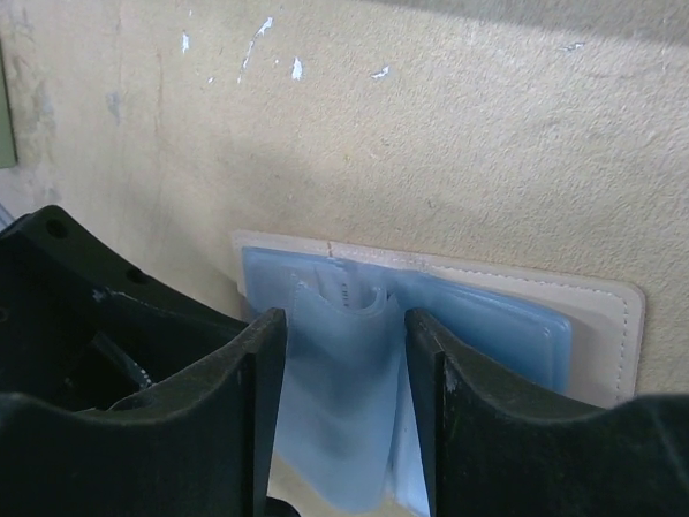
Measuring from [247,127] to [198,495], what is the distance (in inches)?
5.90

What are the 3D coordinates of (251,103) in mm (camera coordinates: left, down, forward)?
(37, -62, 181)

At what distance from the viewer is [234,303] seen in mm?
228

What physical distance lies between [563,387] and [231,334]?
0.376 ft

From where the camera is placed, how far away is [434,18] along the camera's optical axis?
0.123 meters

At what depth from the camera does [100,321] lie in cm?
17.3

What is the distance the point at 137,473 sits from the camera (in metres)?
0.053

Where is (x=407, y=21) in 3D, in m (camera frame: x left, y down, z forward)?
(-0.018, -0.067, 0.129)

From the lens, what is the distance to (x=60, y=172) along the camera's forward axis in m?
0.343

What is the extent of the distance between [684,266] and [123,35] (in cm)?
25.8

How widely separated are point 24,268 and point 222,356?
11.0cm

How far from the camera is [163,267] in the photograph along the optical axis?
270mm

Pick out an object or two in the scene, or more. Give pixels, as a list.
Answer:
- clear sleeves [345, 412]

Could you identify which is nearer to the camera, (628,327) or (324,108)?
(628,327)

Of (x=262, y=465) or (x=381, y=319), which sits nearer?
(x=262, y=465)

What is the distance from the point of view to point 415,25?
0.128 m

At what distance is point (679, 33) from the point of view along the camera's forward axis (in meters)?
0.091

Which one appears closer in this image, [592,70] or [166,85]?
[592,70]
